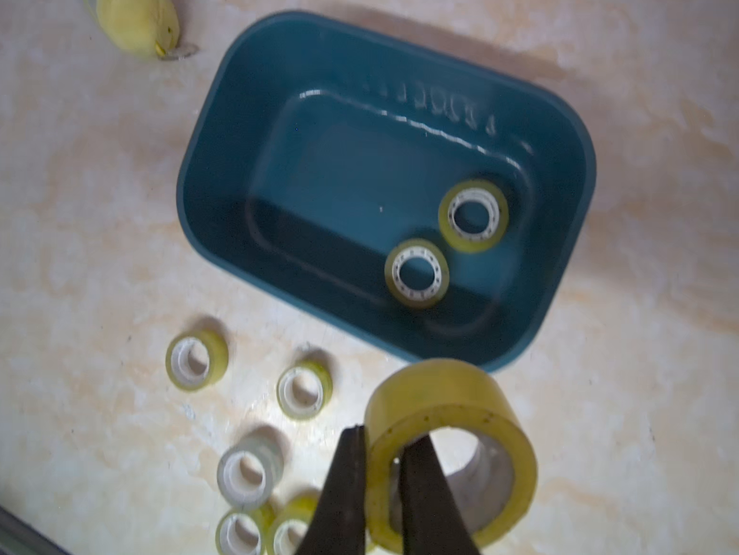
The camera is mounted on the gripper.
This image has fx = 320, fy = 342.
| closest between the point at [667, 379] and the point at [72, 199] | the point at [667, 379] |
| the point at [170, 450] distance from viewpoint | 28.6 cm |
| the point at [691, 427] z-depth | 21.6 cm |
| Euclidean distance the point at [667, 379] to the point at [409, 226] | 20.8 cm |
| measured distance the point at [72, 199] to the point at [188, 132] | 13.5 cm |
